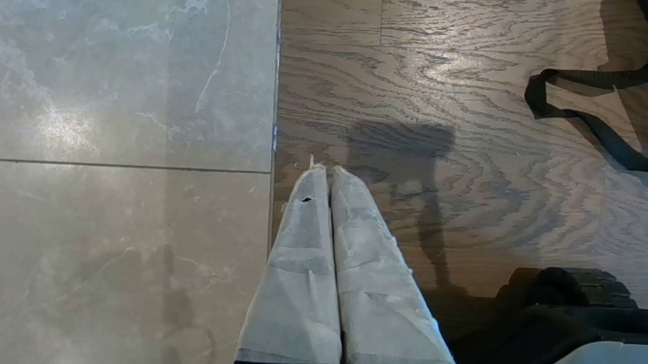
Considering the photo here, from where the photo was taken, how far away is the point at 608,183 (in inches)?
21.36

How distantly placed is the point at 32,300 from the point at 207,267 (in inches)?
9.39

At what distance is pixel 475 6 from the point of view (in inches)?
20.58

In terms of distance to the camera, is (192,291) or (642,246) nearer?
(192,291)

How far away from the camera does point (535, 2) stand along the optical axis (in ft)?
1.722

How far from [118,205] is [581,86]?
596 mm

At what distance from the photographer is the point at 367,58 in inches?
20.51

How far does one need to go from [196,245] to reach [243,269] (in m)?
0.066

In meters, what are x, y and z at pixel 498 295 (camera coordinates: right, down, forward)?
(0.229, 0.148, 0.544)

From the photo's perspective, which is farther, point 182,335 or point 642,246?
point 642,246

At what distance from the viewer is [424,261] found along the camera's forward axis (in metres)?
0.538

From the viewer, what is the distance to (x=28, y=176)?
0.493 meters

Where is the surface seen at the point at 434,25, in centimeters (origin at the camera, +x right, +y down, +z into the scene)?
(13.6, -19.2, 52.2)

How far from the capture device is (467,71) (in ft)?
1.729

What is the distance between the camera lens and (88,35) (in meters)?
0.495

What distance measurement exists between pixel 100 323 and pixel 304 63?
1.392 ft

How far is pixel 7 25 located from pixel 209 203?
337 millimetres

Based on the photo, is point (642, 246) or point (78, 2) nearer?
point (78, 2)

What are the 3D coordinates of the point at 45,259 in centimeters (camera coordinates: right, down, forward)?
(-35.7, 10.0, 49.7)

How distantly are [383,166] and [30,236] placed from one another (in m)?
0.464

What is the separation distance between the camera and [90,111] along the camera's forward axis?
49.6 cm
